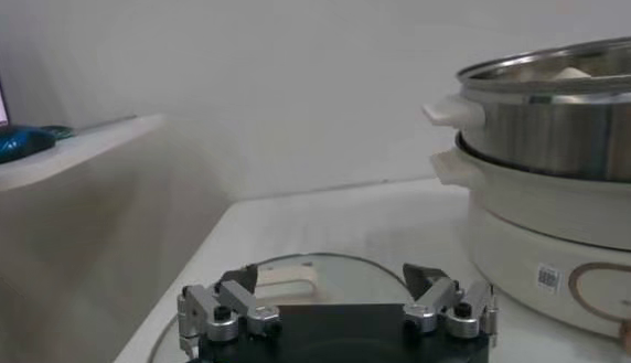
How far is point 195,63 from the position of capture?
26.79 inches

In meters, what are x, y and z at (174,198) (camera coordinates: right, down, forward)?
(-0.303, 0.036, 0.775)

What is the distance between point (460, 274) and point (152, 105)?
0.628 m

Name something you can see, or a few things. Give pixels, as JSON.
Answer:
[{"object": "cover", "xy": [319, 275]}]

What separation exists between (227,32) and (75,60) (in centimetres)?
31.3

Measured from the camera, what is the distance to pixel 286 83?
0.678m

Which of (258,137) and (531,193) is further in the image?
(258,137)

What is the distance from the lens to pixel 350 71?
661 mm

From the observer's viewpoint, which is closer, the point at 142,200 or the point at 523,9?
the point at 523,9

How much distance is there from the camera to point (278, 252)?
0.532 metres

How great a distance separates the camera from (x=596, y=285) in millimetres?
285

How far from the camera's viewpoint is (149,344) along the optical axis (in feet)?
1.269

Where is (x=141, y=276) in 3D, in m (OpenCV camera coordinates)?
(-0.413, 0.225, 0.850)

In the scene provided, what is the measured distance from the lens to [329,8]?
2.063 ft

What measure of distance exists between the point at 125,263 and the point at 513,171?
33.04 inches

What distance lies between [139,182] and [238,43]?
36.4cm

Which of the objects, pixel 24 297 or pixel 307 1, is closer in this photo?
pixel 307 1

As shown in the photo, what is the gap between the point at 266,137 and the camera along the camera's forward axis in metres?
0.716
